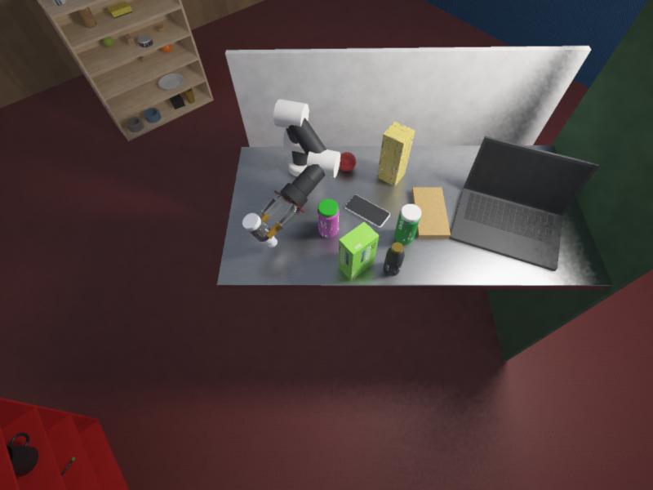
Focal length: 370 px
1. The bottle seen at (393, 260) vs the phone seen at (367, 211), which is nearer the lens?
The bottle.
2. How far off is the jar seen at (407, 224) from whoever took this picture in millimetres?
1057 millimeters.
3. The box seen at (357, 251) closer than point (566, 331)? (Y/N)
Y.
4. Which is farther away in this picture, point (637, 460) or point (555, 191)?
Point (637, 460).
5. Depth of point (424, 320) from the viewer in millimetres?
1883 millimeters.
